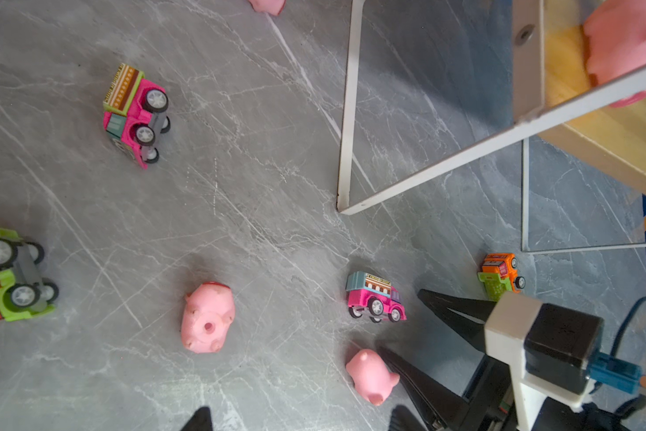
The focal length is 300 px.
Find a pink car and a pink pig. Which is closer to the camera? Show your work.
Pink car: pixel (136, 119), depth ≈ 17.9 cm
Pink pig: pixel (368, 370), depth ≈ 24.1 cm
Depths: 17.9 < 24.1
Answer: pink car
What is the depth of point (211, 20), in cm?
23.0
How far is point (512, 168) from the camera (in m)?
0.390
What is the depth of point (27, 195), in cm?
17.6
